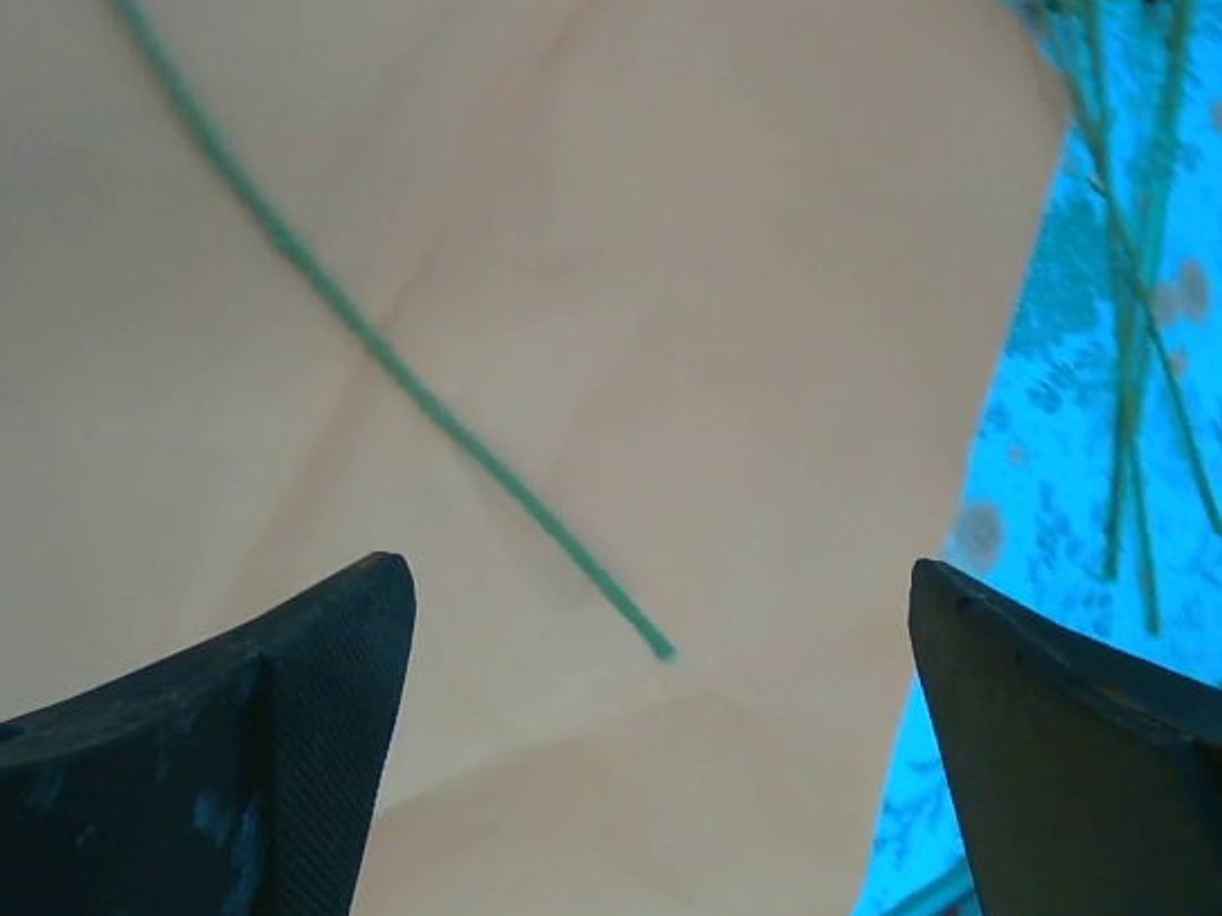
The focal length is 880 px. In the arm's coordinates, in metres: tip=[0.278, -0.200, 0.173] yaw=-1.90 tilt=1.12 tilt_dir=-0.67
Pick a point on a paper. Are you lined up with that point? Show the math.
Paper: at (683, 214)
Where the gripper would land if lowered straight down: (386, 581)
Offset right in the picture ≈ 0.111 m
Offset up in the picture ≈ 0.147 m
Picture right, in the arm's axes = (cos(yaw), sin(yaw)) = (cos(-1.90), sin(-1.90)) = (-0.323, -0.946)
Picture up, in the arm's axes = (-sin(yaw), cos(yaw)) = (0.946, -0.323)
Move = offset right × picture right + offset up × picture up = 0.111 × (-0.323, -0.946) + 0.147 × (0.946, -0.323) = (0.103, -0.152) m
Goal = tip + move = (0.278, -0.200) + (0.103, -0.152) = (0.381, -0.352) m
Length of the move = √(0.103² + (-0.152)²) = 0.184 m
Lined up (within 0.02 m)? 0.184 ≥ 0.02, so no
